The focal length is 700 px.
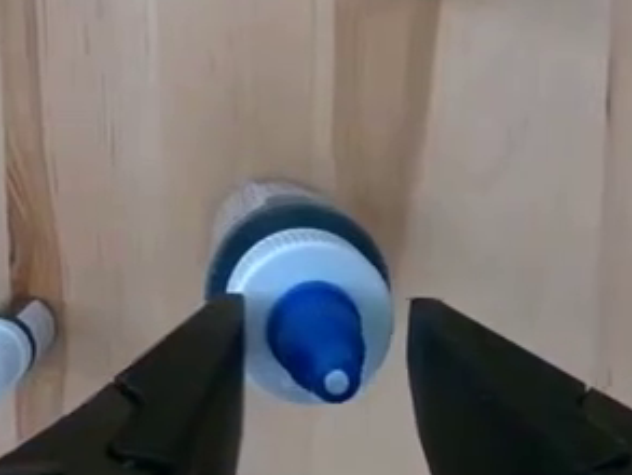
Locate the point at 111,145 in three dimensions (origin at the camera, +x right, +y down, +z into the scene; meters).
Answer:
(-0.059, -0.026, 0.195)

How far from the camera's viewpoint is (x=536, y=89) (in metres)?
0.209

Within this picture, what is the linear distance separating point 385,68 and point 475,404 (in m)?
0.138

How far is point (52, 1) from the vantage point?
18.8cm

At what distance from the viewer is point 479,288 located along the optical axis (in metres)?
0.216

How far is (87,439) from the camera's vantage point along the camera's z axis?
63 mm

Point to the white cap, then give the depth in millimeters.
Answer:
(253, 283), 109 millimeters

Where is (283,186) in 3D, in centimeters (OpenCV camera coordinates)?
(-1.0, -1.5, 20.2)

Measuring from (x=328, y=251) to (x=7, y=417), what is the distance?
0.462 feet

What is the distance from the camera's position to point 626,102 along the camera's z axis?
213 mm

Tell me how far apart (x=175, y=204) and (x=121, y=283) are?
1.11 inches

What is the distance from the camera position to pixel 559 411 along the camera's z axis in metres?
0.072

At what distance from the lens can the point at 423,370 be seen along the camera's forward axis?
0.098 metres

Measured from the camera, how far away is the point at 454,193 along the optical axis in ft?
0.691

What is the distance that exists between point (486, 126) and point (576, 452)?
0.155 m
